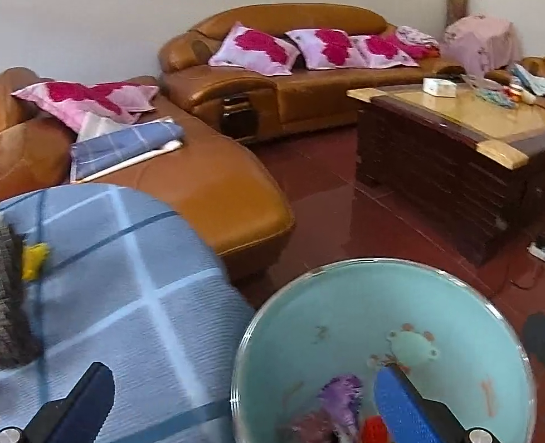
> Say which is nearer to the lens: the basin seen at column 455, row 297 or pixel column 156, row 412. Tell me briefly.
Pixel column 156, row 412.
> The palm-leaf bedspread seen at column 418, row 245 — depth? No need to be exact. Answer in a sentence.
The camera can't see the palm-leaf bedspread from here.
